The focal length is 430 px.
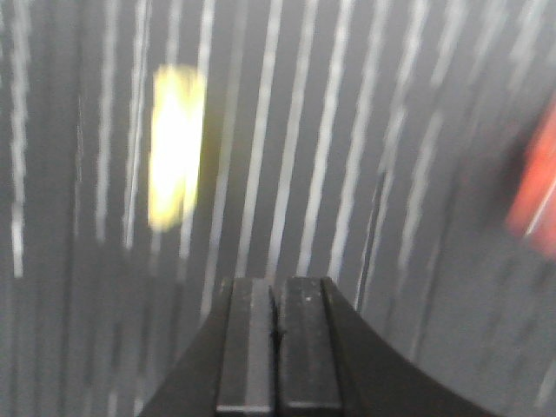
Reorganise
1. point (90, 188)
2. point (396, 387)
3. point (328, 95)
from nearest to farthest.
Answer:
point (396, 387)
point (328, 95)
point (90, 188)

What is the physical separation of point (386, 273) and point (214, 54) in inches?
5.40

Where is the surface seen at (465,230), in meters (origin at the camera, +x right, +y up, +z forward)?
(0.090, -0.017, 0.207)

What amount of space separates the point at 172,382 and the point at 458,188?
17.2 cm

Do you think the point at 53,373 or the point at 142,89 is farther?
the point at 53,373

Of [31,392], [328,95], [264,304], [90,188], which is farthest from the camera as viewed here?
[31,392]

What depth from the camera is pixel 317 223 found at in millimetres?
216

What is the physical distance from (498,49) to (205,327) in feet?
0.59

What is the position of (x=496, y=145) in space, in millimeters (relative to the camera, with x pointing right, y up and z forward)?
(101, 23, 199)

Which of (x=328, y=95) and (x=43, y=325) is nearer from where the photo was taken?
(x=328, y=95)

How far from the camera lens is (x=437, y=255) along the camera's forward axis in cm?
21.1

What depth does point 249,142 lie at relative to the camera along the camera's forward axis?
0.21m

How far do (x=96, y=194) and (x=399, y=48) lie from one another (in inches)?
6.59

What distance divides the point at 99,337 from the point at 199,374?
19.8cm

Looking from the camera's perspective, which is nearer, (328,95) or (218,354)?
(218,354)

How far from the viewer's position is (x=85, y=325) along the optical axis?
24.4cm

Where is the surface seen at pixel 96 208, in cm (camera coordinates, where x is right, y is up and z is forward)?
(-9.5, -0.8, 23.0)

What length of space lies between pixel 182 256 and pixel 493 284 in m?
0.16

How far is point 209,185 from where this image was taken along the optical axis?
0.22 m

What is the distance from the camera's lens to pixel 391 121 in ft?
0.66

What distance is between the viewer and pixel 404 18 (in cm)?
19.7

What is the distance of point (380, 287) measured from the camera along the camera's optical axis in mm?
217

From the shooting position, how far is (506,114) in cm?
19.6
